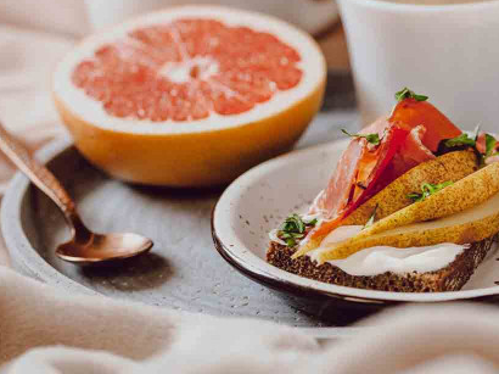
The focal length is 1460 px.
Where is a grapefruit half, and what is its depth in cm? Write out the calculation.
Position in the image: (189, 94)
Opposite edges: (57, 109), (325, 74)
Size in the image = √((325 - 57)² + (109 - 74)²) = 270 px
Physical size ≈ 12.1 cm
Distance from the camera = focal length · physical size / size in the image = 1460 · 12.1 / 270 = 65.4 cm
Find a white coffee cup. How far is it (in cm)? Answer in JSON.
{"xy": [464, 45], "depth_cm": 64.3}
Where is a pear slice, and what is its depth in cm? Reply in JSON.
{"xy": [442, 228], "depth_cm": 53.8}
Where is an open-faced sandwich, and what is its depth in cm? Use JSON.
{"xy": [405, 204], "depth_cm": 55.1}
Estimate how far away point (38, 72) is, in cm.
80.9
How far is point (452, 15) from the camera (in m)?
0.634
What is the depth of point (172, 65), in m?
0.676
